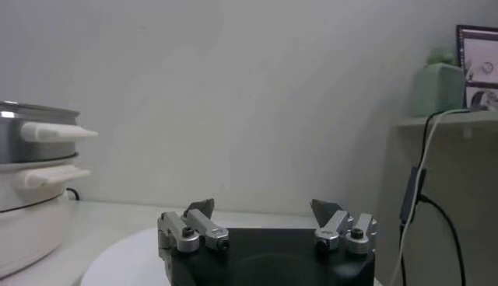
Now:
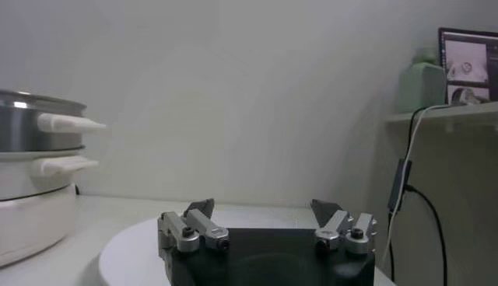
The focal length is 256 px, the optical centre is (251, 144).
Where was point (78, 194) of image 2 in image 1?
[78, 199]
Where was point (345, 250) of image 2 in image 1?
on the gripper
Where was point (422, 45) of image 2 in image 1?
[438, 44]
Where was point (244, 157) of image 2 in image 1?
[247, 163]
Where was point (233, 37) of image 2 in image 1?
[236, 38]
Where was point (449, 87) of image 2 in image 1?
[468, 89]
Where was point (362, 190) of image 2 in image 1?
[372, 198]
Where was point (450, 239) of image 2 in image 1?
[468, 252]
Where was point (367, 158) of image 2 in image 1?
[378, 164]
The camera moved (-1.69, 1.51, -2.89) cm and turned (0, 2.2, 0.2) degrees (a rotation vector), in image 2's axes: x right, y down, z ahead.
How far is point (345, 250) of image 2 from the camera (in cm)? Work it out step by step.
In image 1: it moves with the camera, so can't triangulate
Depth by eye ≈ 14.7 cm
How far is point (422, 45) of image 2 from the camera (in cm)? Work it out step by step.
In image 1: (438, 44)
Lens distortion: small
With the camera's turn undone = (438, 44) rotated by (0, -2.2, -0.2) degrees = (423, 46)
Parallax in x = 423 - 422 = 1 px, too small to triangulate
Depth by eye ≈ 75.6 cm
